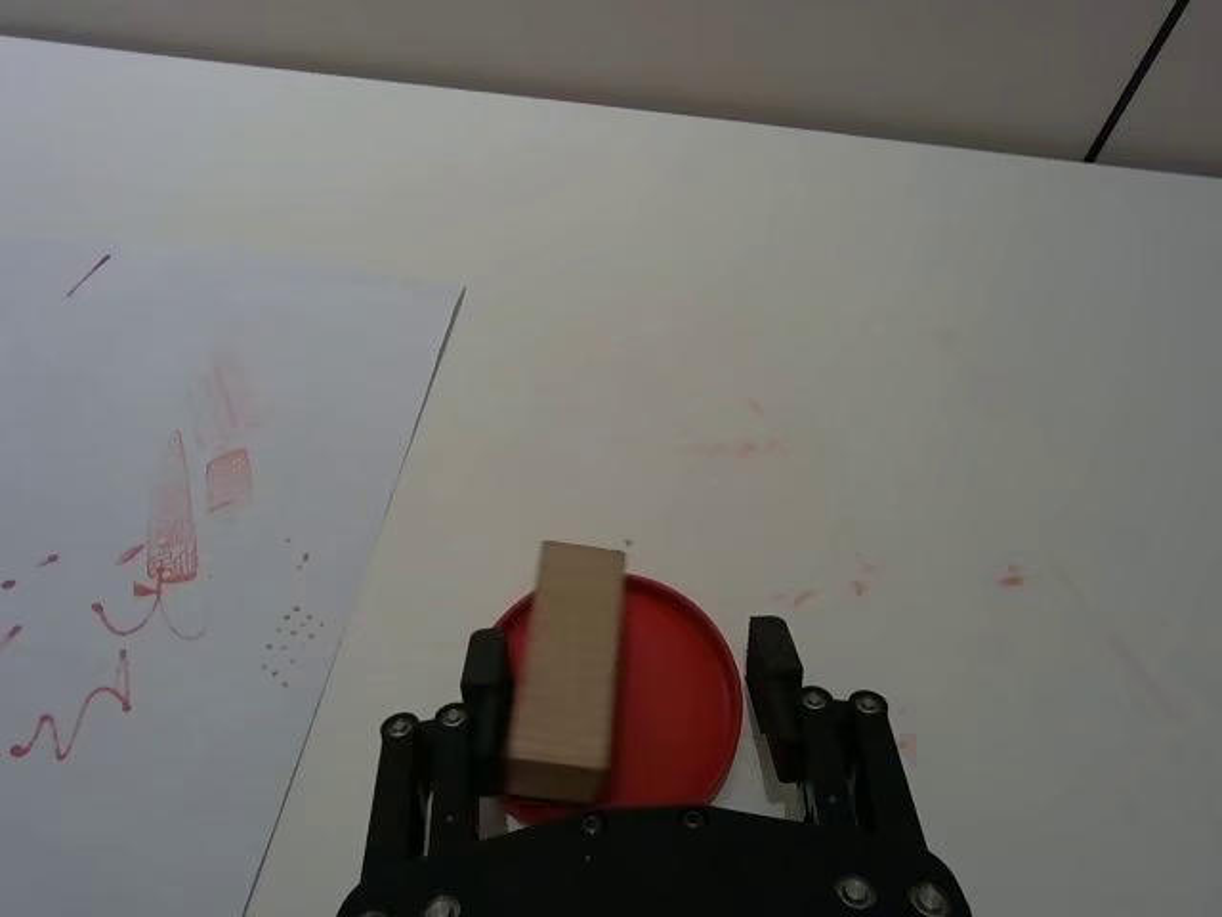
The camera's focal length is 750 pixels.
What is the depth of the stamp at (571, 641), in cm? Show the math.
True span ≈ 5.7 cm
Edges: (552, 801), (584, 545)
Span in pixels = √((584 − 552)² + (801 − 545)²) = 258 px
Distance from the camera = focal length × true span / span in pixels = 750 × 5.7 / 258 = 16.6 cm
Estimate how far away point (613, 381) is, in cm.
23.5
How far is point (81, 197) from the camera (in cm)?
26.0
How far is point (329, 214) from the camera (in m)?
0.264
